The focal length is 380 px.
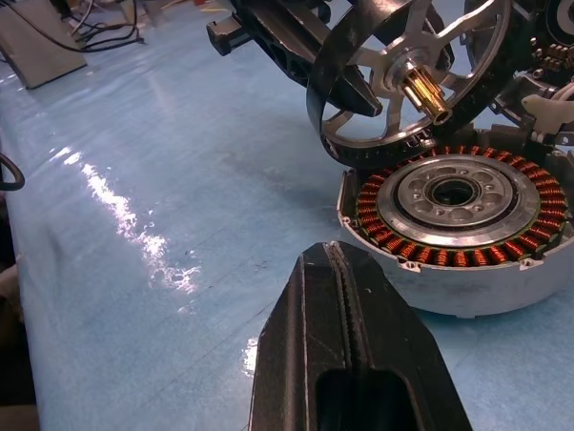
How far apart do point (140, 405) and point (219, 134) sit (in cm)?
22.6

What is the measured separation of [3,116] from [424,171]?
2.260 feet

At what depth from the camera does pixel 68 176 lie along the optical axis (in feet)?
1.137

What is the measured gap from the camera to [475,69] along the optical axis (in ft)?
0.510

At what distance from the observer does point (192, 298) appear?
0.186m

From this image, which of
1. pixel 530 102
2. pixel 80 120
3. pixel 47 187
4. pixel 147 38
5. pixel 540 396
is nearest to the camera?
pixel 540 396

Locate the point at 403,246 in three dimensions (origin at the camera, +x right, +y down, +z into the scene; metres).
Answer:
(0.044, 0.012, 0.142)

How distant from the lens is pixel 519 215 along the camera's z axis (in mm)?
135

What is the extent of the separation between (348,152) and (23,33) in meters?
0.725

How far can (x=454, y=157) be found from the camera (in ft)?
0.552

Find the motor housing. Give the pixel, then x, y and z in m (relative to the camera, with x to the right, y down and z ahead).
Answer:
(468, 221), at (0.066, 0.002, 0.137)

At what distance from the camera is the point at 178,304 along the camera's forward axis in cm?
18.6

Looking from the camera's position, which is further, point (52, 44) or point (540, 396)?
point (52, 44)

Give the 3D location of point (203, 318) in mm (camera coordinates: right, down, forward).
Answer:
(-39, 48, 175)

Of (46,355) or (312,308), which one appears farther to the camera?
(46,355)

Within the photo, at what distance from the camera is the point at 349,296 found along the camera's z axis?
2.90 inches

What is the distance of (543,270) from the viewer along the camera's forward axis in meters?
0.116

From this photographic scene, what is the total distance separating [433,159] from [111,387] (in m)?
0.173
